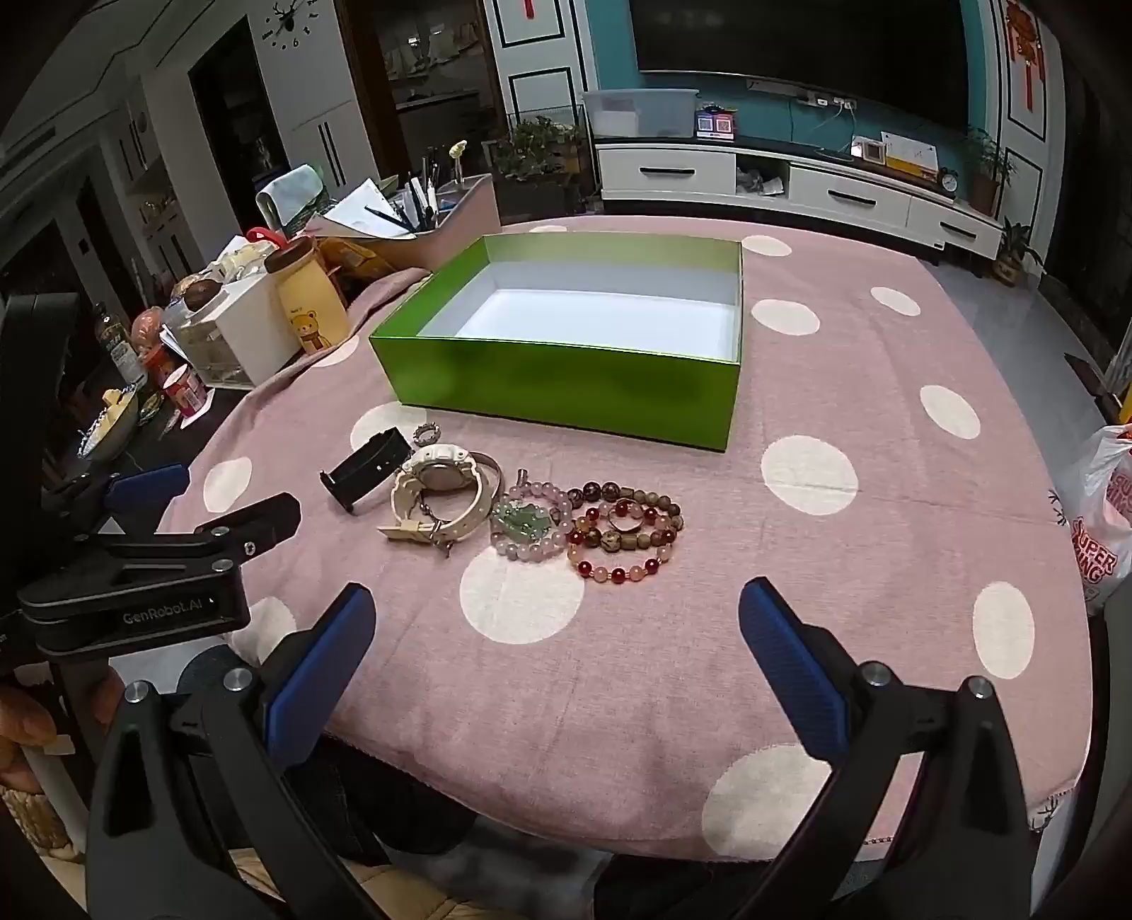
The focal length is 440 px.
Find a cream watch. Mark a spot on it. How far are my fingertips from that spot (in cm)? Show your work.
Where the fingertips would meet: pixel (563, 579), depth ~ 12.9 cm
Cream watch: pixel (438, 468), depth ~ 27.2 cm
Forward = object depth - fingertip depth = 27.2 - 12.9 = 14.3 cm
Right of the fingertips ~ -7.9 cm
Down from the fingertips ~ -3.1 cm
Total distance = sqrt(forward**2 + right**2 + down**2) = sqrt(14.3**2 + (-7.9)**2 + (-3.1)**2) = 16.6 cm
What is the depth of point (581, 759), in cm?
17.4
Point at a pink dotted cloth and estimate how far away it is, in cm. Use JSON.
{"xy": [579, 710], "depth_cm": 19.1}
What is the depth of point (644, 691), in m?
0.193
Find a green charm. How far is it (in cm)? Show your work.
Location: (524, 522)
Opposite edges: (492, 517), (552, 528)
Size in the image = sqrt((552 - 492)**2 + (528 - 517)**2) = 61 px
True size ~ 3.7 cm
Depth = focal length * true size / size in the image = 440 * 3.7 / 61 = 26.7 cm
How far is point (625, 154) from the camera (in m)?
1.523
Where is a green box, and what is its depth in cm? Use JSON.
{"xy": [619, 333], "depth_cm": 38.8}
